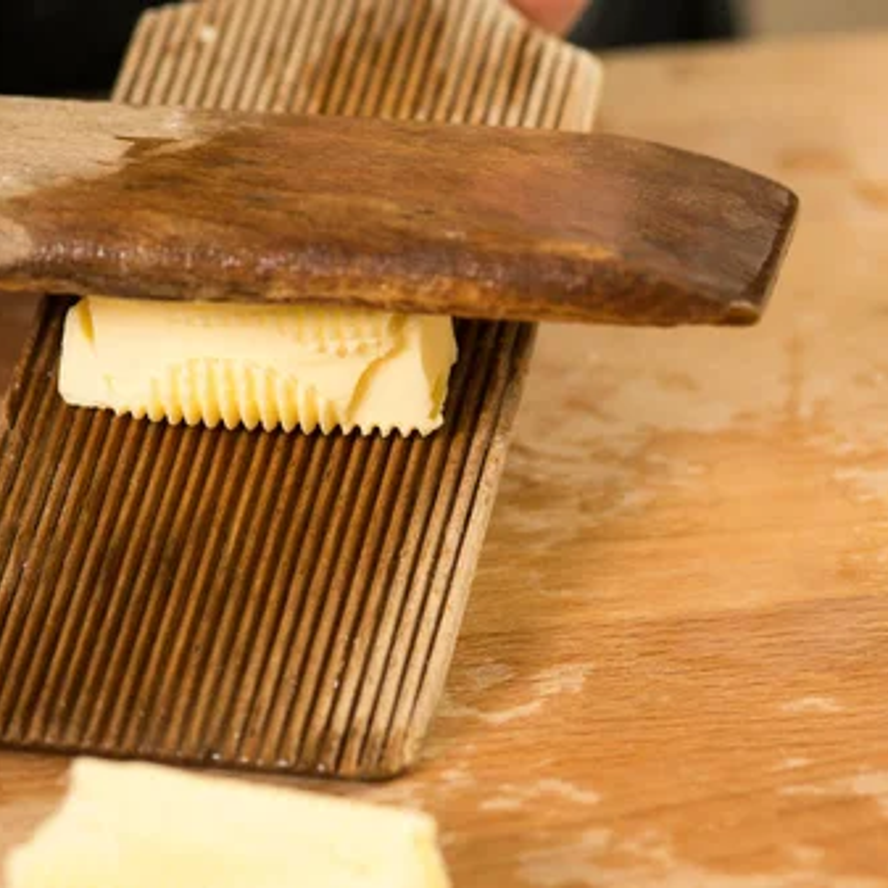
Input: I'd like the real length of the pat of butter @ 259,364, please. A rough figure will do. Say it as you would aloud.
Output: Five centimetres
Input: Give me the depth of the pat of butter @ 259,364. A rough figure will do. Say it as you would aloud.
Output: Thirty-seven centimetres
